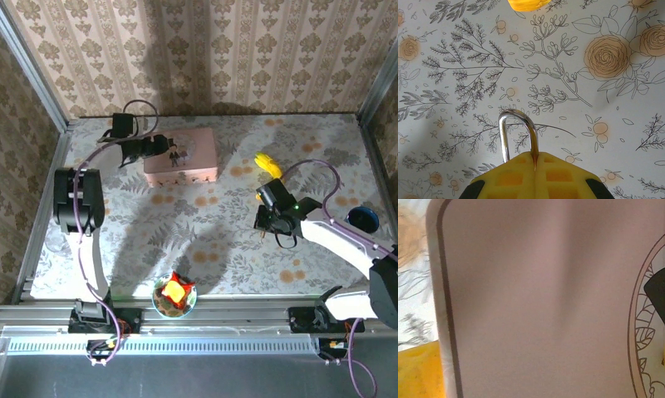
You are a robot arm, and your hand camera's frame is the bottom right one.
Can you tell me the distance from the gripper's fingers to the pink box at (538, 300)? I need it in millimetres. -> 32
